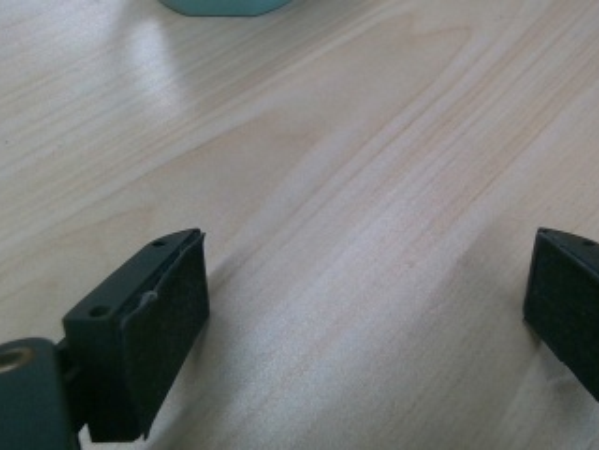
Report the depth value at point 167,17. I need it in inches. 6.4 in.
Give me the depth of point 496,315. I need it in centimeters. 10.0 cm.
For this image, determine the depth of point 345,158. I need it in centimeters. 12.6 cm.
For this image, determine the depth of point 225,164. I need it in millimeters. 128 mm.
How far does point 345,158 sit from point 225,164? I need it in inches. 1.5 in.
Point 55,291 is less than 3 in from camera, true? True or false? False.
